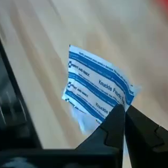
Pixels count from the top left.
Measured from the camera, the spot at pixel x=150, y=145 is 5.9 cm away.
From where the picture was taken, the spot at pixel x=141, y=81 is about 22.6 cm away.
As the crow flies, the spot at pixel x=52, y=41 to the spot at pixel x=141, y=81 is 19.9 cm.
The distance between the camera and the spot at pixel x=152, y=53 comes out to 21.7 cm.
